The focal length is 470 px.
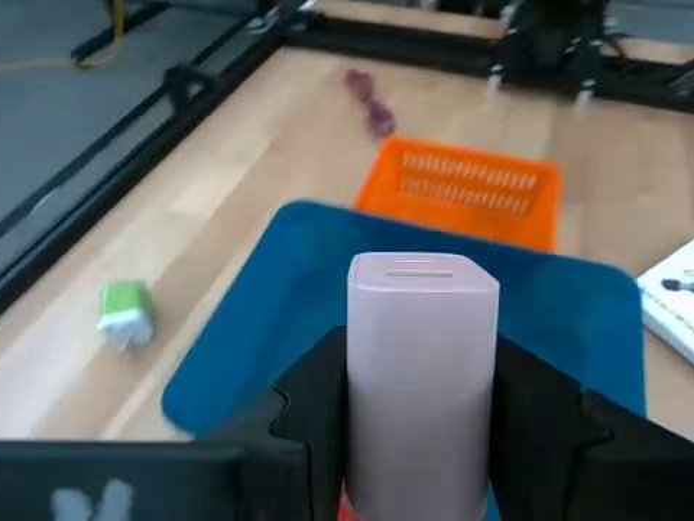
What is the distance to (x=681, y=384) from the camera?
320 mm

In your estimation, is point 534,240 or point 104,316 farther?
point 534,240

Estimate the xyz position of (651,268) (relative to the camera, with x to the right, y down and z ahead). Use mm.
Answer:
(243, 6, 368)

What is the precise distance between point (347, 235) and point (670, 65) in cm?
48.2

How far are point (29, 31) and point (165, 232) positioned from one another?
3302 millimetres

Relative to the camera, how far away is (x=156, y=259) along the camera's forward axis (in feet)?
1.364

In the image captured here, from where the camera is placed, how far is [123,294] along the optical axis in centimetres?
35.1

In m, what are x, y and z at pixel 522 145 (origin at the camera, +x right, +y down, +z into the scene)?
(0.191, -0.125, 0.508)

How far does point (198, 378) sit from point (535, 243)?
26.8 centimetres

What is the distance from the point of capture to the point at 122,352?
0.355 m

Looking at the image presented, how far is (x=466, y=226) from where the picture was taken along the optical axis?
1.400ft

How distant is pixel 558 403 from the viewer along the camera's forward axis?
67mm

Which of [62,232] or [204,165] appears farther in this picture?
[204,165]

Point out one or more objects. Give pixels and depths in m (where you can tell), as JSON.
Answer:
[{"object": "pale block", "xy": [421, 361], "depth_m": 0.080}, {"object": "reddish cable", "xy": [370, 99]}]

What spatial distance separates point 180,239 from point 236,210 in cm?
6.0

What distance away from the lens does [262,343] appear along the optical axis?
0.352m

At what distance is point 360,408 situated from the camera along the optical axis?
0.270ft

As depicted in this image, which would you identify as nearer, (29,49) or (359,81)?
(359,81)
